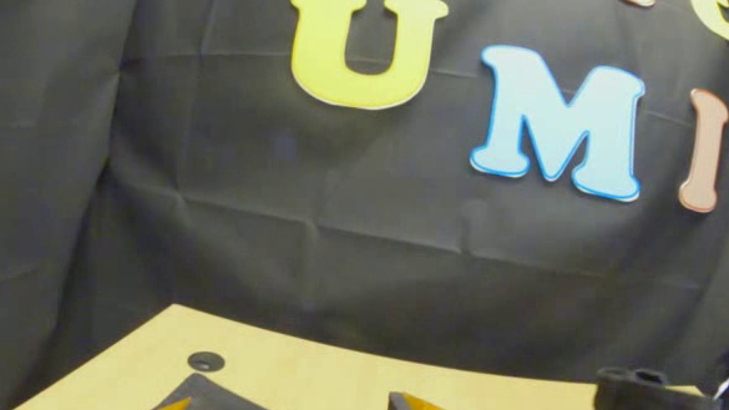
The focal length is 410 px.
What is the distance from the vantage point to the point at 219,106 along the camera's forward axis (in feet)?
3.264

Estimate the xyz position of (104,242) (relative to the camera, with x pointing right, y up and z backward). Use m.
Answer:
(-0.857, -0.129, -1.113)

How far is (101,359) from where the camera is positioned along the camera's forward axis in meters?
0.471

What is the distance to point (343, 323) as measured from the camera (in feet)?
3.059

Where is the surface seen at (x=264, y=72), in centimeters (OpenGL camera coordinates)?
(-24.5, 39.4, -96.2)

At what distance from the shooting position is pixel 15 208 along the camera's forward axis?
78.2 centimetres

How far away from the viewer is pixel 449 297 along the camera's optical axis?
0.884 metres

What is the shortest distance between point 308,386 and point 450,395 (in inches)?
9.94

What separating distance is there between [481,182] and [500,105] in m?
0.204

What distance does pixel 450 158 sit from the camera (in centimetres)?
88.1

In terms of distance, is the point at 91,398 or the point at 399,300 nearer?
the point at 91,398

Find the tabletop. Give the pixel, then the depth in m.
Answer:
(206, 362), 0.560 m

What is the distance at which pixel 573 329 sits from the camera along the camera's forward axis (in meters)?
0.832

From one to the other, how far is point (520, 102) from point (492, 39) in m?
0.184

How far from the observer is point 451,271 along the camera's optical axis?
2.897ft

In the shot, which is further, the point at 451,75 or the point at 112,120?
the point at 112,120

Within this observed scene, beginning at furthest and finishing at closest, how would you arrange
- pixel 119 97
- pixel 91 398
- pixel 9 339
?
pixel 119 97
pixel 9 339
pixel 91 398

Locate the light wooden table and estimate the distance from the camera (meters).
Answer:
(297, 378), 0.582 meters

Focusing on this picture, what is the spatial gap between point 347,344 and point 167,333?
0.463m
